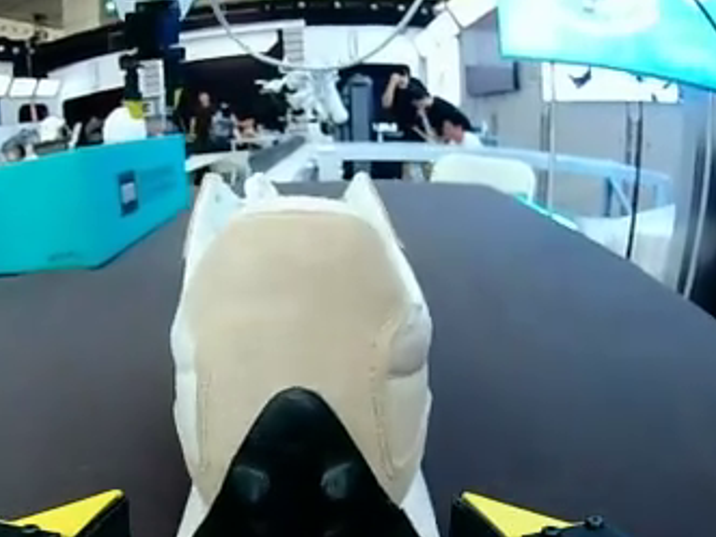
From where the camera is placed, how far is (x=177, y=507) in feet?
0.507

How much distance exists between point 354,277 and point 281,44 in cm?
725.7

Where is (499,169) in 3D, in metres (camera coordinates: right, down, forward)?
(0.583, -0.413, 1.787)

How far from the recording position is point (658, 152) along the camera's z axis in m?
2.790

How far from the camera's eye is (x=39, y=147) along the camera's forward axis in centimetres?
220.1

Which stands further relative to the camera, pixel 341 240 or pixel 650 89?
pixel 650 89

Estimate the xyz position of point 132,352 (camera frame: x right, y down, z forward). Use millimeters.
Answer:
(-151, 54, 276)

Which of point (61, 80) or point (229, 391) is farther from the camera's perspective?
point (61, 80)

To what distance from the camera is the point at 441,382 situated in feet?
0.834

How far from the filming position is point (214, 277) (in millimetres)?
98

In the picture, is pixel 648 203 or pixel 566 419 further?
pixel 648 203

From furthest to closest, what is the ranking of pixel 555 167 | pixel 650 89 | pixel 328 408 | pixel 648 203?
pixel 650 89 > pixel 648 203 > pixel 555 167 > pixel 328 408

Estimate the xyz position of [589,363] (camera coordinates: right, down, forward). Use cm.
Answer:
(15.9, 5.8, 27.7)

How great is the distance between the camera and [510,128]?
5.495 metres

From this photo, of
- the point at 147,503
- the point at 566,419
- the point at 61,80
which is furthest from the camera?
the point at 61,80

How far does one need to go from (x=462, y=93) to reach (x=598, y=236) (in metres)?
5.133

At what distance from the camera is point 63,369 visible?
25.1cm

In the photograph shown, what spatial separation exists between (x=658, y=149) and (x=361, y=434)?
3.634 metres

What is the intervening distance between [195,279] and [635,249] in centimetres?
210.1

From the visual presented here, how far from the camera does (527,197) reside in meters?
1.749

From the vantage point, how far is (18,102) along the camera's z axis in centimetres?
560.0

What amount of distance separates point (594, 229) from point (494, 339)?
2.053m

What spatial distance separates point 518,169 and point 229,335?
184.5cm
